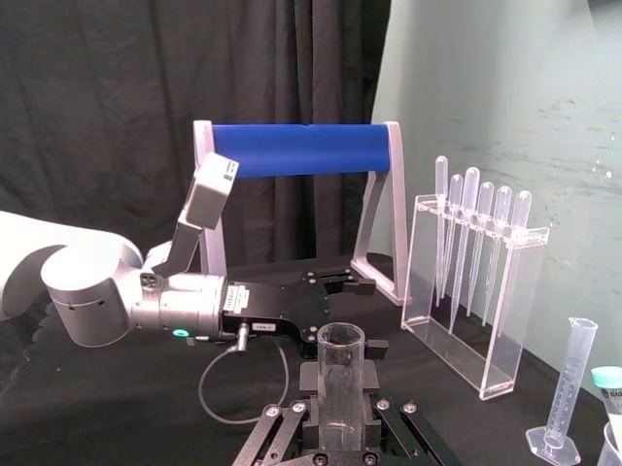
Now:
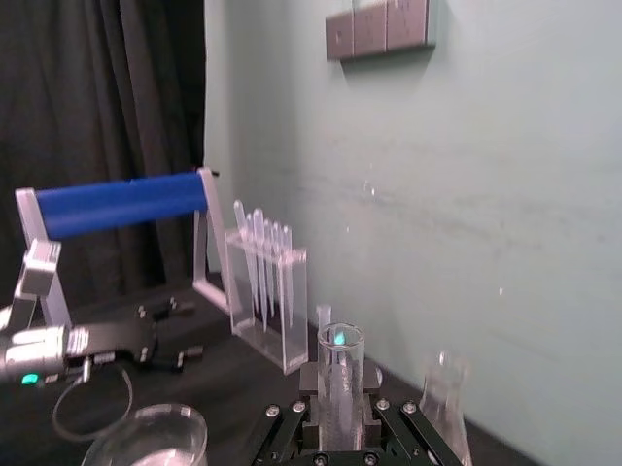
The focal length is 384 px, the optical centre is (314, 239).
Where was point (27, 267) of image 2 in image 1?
[197, 183]
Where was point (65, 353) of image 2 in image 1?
[222, 311]
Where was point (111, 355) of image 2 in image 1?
[272, 325]
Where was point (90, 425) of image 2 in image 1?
[234, 404]
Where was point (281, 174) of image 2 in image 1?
[461, 151]
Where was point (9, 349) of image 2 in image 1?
[164, 293]
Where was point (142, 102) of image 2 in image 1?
[322, 53]
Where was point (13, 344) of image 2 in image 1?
[169, 287]
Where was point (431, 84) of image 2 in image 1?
out of view
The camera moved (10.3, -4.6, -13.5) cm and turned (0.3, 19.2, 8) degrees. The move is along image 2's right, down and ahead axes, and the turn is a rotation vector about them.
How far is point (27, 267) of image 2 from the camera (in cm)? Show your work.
In image 1: (197, 183)
Lens distortion: small
Without the rotation = (197, 183) rotated by (-0.3, -19.2, -8) degrees = (26, 205)
Parallax in y = 205 - 267 = -62 px
Pixels from centre = 205 - 239 = -34 px
Depth = (focal length * move down - pixels from centre * move ahead) / parallax = (384 * (-4.6) - (-34) * (-13.5)) / (-62) = (-1766.4 - 459) / (-62) = -2225.4 / (-62) = 35.9 cm
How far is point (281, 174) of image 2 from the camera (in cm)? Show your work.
In image 1: (461, 151)
Lens distortion: small
Without the rotation = (461, 151) rotated by (-0.3, -19.2, -8) degrees = (314, 149)
Parallax in x = 314 - 281 = 33 px
Pixels from centre = 314 - 314 = 0 px
Depth = (focal length * move right - pixels from centre * move ahead) / parallax = (384 * 10.3 - 0 * (-13.5)) / 33 = (3955.2 - 0) / 33 = 3955.2 / 33 = 119.9 cm
